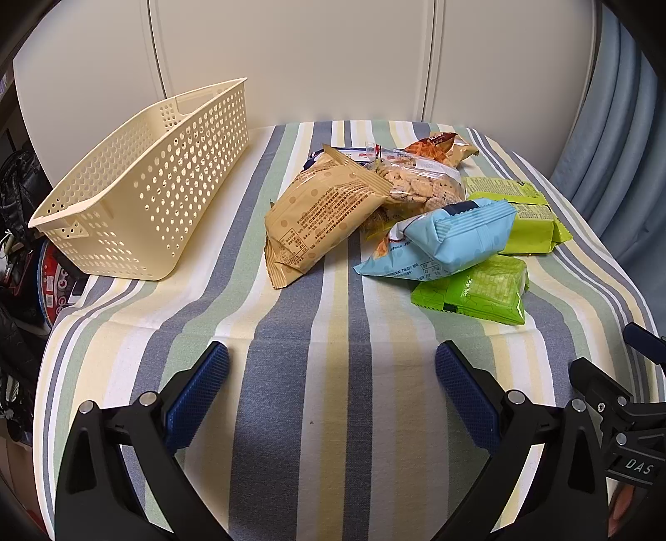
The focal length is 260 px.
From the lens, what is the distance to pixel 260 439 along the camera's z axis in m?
0.09

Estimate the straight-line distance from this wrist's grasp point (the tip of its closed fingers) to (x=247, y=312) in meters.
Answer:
0.06

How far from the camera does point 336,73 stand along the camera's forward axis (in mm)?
315

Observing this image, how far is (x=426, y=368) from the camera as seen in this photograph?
109mm

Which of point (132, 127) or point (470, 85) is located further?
point (470, 85)

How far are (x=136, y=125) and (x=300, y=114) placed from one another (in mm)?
274

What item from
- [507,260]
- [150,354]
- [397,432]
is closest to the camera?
[397,432]

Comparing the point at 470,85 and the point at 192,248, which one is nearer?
the point at 192,248

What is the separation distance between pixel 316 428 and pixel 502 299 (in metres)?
0.12

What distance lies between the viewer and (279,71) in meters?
0.30

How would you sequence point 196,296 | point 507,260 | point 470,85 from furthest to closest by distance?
point 470,85, point 196,296, point 507,260

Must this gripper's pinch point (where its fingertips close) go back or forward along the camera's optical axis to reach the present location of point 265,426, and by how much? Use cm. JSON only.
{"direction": "back", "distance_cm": 3.7}

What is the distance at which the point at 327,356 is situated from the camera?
0.378 ft

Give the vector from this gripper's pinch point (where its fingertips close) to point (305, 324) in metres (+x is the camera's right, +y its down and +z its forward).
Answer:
(-0.013, -0.007, 0.004)

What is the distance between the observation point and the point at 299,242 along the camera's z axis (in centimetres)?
17.4

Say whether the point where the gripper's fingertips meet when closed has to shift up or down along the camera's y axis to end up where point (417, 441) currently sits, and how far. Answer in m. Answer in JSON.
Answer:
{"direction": "down", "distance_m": 0.037}

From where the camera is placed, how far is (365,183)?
0.526ft

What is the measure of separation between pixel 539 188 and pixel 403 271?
13.85 inches

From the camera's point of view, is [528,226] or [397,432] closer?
[397,432]

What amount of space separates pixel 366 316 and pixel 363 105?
378mm

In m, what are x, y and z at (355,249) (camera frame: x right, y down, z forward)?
(0.021, -0.020, 0.213)

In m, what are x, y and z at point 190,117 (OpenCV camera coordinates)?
(-0.122, -0.136, 0.169)

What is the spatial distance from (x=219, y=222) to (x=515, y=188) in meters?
0.31

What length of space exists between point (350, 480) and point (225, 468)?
0.175 feet

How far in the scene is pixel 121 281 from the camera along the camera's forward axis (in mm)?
195

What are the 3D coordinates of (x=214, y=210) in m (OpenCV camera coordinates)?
(-0.123, -0.066, 0.249)

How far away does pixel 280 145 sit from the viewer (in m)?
0.34
